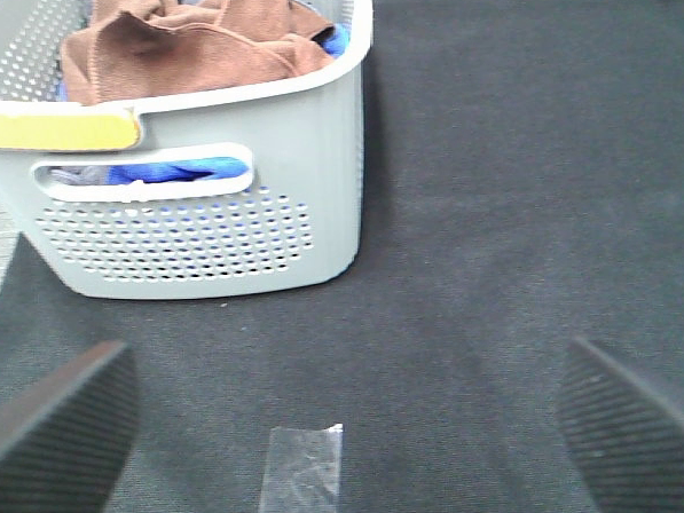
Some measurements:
camera to pixel (508, 5) longer than camera to the reddish-brown towel seen at (193, 41)? -> yes
How far from the camera would you say pixel (396, 495) is in inches? Roughly is fine. -> 13 in
From the camera, how far is the grey perforated basket seen at (215, 110) in inches? Roughly is fine. -> 11 in
How far would I have to move to get from the reddish-brown towel seen at (193, 41) to the grey perforated basket seen at (215, 110) in a straight line in inches? Roughly is fine. -> 8 in
